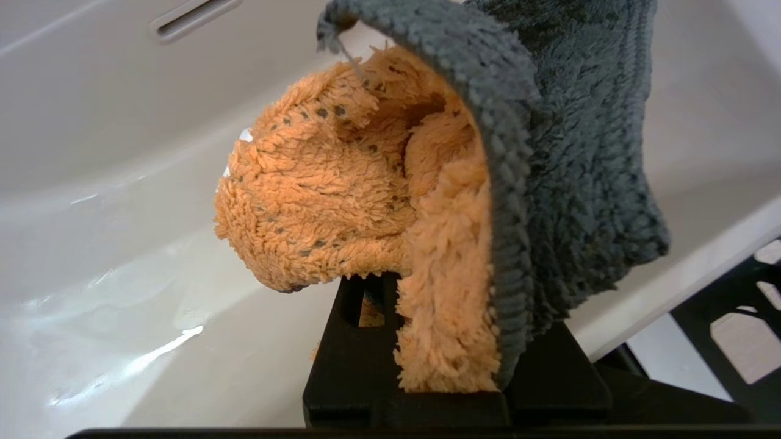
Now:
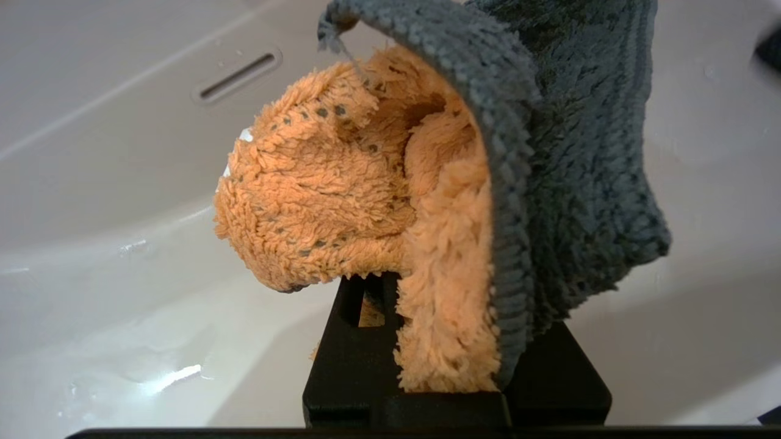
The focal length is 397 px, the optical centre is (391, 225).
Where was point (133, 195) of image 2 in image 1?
[80, 146]
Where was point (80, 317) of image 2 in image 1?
[27, 280]
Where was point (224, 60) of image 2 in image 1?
out of view
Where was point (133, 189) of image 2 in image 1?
[79, 140]
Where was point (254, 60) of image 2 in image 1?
out of view
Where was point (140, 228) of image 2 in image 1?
[89, 183]
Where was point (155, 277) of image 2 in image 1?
[111, 234]
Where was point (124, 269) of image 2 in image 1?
[74, 226]
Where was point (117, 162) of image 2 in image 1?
[59, 109]
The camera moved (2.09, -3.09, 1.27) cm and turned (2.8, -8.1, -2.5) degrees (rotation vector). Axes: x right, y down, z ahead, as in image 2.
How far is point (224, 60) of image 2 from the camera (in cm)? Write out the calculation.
In image 1: out of view, so can't triangulate
Depth ~ 29.9 cm
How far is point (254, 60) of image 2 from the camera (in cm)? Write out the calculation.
In image 1: out of view, so can't triangulate
Depth ~ 30.4 cm
